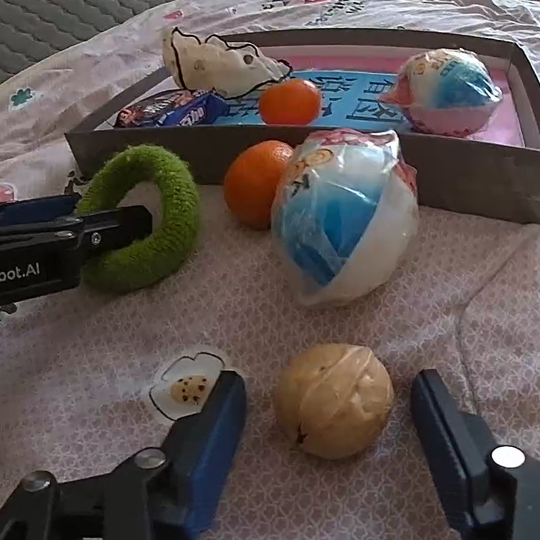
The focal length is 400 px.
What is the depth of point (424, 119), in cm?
20.0
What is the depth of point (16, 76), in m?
0.52
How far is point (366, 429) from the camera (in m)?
0.10
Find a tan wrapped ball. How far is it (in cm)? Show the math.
Pixel: (332, 400)
Edge pixels: (279, 378), (387, 419)
Apparent span = √((387 − 279)² + (419 − 378)²) = 116 px
True span ≈ 3.2 cm
Distance from the camera = focal length × true span / apparent span = 400 × 3.2 / 116 = 11.0 cm
